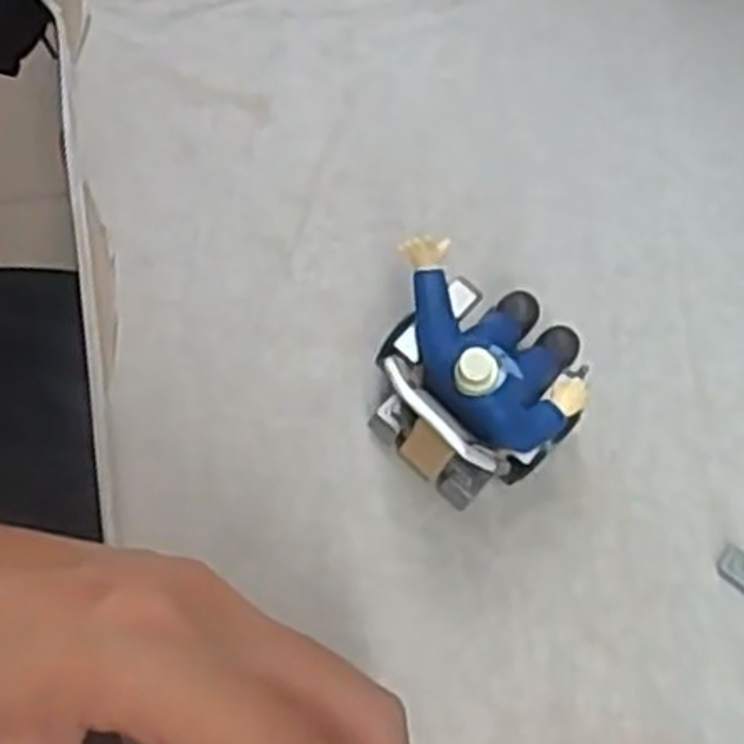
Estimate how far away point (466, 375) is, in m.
0.226
